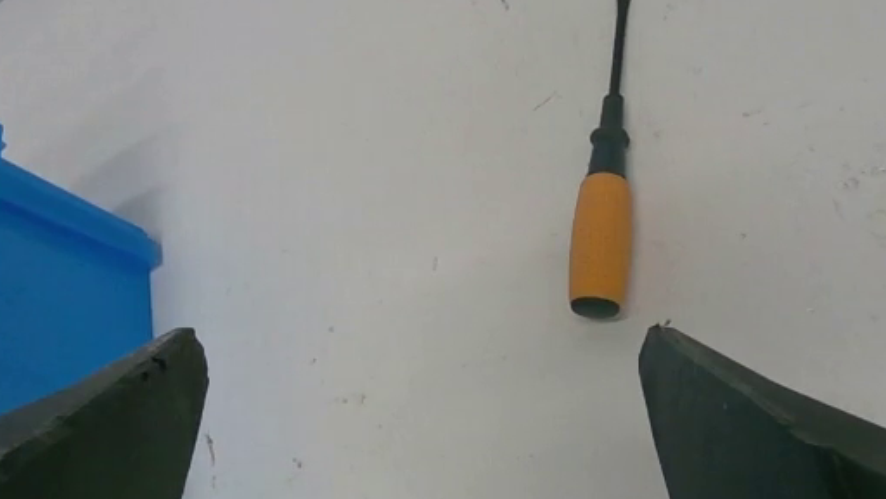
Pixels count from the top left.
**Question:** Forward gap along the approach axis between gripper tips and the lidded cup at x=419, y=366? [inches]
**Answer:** This photo doesn't show any lidded cup.

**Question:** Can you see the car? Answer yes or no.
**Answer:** No

**Question:** Locate a screwdriver and estimate the distance from the camera (inches).
**Answer:** x=606, y=205, 11.3in

